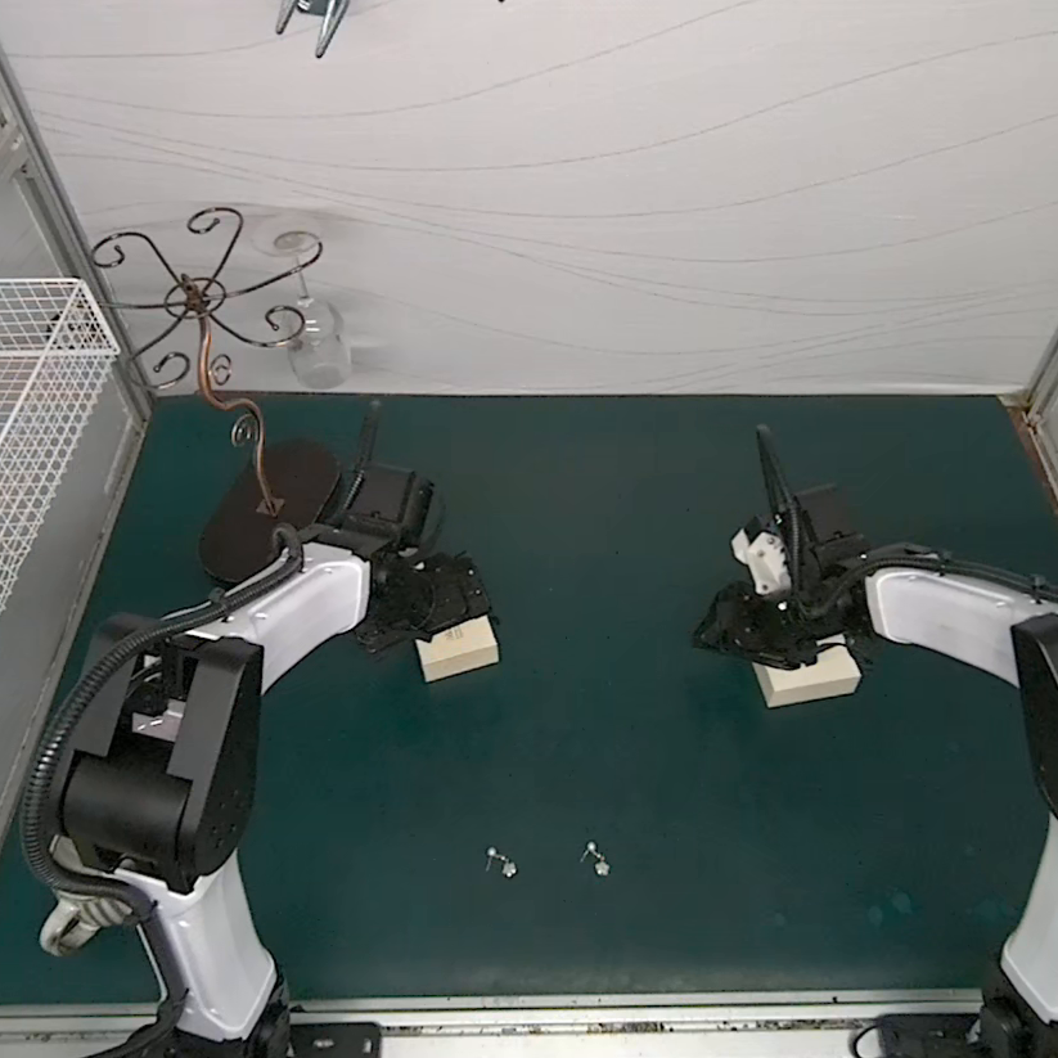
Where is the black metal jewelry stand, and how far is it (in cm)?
(198, 296), 88.4 cm
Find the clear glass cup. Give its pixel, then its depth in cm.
(322, 355), 101.5 cm
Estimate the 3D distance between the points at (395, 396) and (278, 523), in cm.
25.9
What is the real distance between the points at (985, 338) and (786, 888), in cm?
75.5
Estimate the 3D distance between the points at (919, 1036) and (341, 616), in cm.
57.8
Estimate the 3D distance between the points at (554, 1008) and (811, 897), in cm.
24.7
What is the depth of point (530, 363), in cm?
122.3
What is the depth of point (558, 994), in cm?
80.3
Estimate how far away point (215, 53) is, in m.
0.922
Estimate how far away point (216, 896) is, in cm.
56.6
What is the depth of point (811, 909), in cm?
83.8
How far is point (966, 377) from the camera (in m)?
1.269
